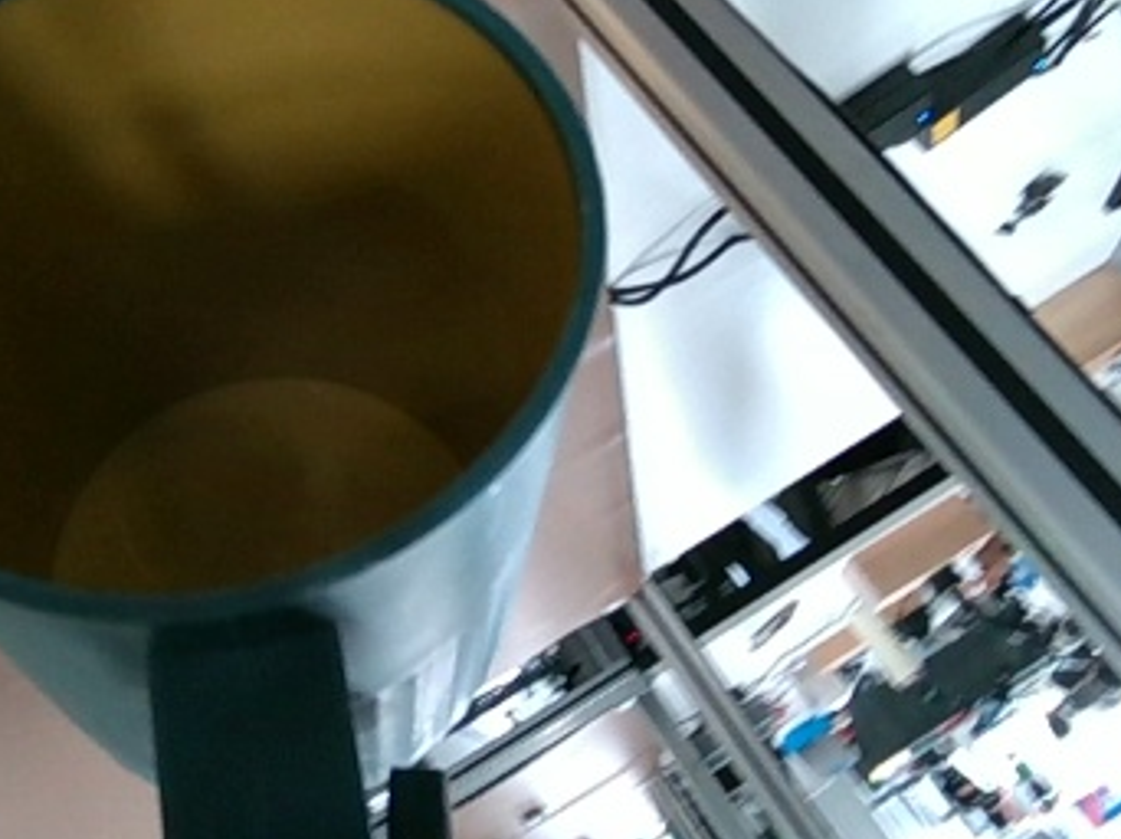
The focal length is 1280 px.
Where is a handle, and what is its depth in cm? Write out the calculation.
Pixel: (260, 788)
Endpoints: (166, 829), (364, 801)
Apparent size = sqrt((364 - 166)**2 + (829 - 801)**2) = 200 px
Actual size ~ 1.7 cm
Distance = focal length * actual size / apparent size = 1280 * 1.7 / 200 = 10.9 cm
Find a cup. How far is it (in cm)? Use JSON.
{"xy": [188, 263], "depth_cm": 18.4}
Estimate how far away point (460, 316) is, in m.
0.178
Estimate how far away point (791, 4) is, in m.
0.751
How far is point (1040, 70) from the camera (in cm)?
95.0
